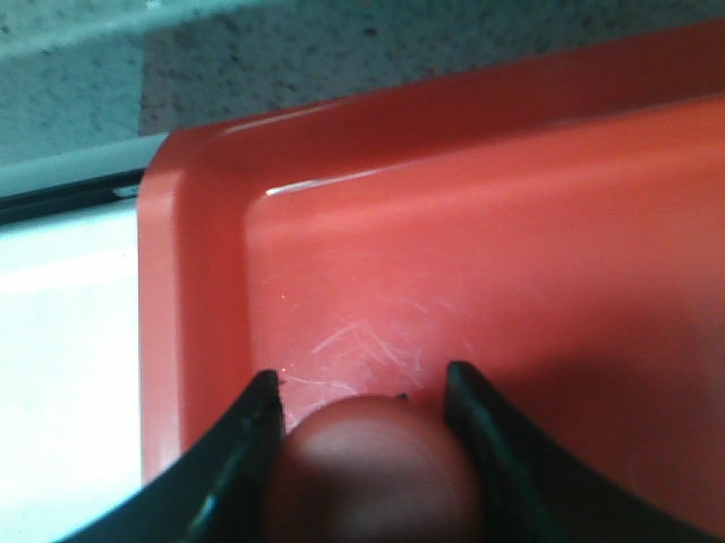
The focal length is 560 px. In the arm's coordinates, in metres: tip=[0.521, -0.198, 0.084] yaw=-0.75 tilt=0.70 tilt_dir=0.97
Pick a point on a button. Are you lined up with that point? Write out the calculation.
Button: pixel (374, 475)
Spot straight below the gripper: (373, 411)
Offset right in the image ≈ 0.002 m
Offset up in the image ≈ -0.011 m
Image right, in the arm's axes = (cos(yaw), sin(yaw)) = (cos(-0.75), sin(-0.75)) = (0.732, -0.682)
Image up, in the arm's axes = (-sin(yaw), cos(yaw)) = (0.682, 0.732)
Move = offset right · image right + offset up · image up = 0.002 · (0.732, -0.682) + (-0.011) · (0.682, 0.732) = (-0.006, -0.009) m
Goal = tip + move = (0.521, -0.198) + (-0.006, -0.009) = (0.515, -0.207) m
Length of the move = √((-0.006)² + (-0.009)²) = 0.011 m
Lined up (within 0.02 m)? 0.011 < 0.02, so yes
